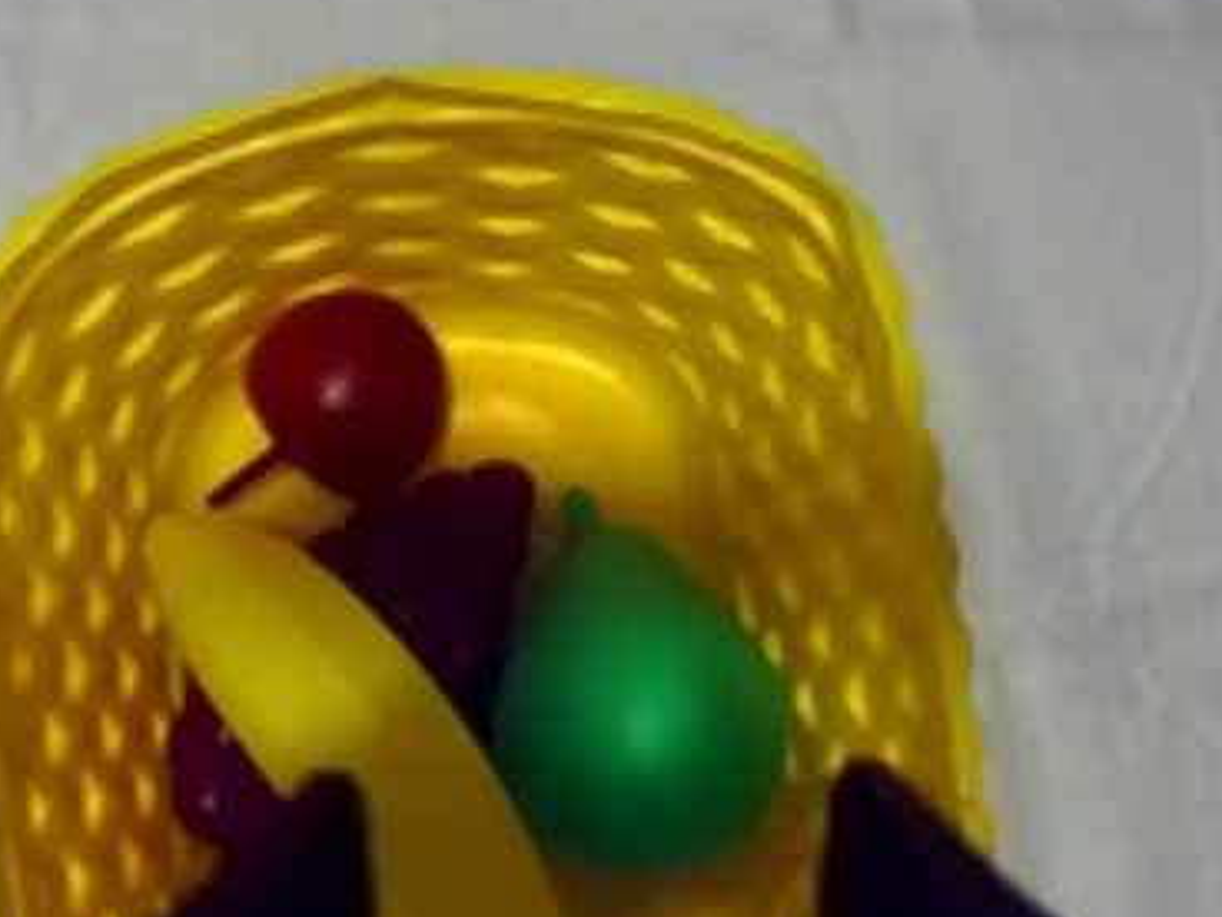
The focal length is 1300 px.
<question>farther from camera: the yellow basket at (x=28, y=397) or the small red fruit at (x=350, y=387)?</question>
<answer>the small red fruit</answer>
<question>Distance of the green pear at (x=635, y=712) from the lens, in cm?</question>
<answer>25.9cm</answer>
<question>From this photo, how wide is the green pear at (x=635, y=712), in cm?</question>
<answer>6.3cm</answer>
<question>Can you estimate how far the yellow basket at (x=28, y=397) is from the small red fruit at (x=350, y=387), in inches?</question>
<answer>2.8in</answer>
